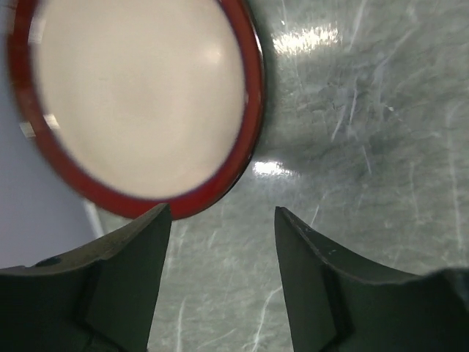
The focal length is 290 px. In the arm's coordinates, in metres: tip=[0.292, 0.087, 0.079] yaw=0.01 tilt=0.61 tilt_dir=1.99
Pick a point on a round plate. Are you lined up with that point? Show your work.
Round plate: at (191, 190)
Spot straight below the gripper: (253, 171)
Error right in the picture ≈ -0.045 m
Error up in the picture ≈ -0.016 m
Picture right, in the arm's axes = (cos(yaw), sin(yaw)) = (cos(0.01), sin(0.01)) = (1.000, 0.010)
Picture up, in the arm's axes = (-sin(yaw), cos(yaw)) = (-0.010, 1.000)
Move = error right × picture right + error up × picture up = -0.045 × (1.000, 0.010) + (-0.016) × (-0.010, 1.000) = (-0.045, -0.016) m
Goal = tip + move = (0.292, 0.087) + (-0.045, -0.016) = (0.247, 0.071) m
Distance to move = √((-0.045)² + (-0.016)²) = 0.048 m
Lined up (within 0.02 m)? 0.048 ≥ 0.02, so no
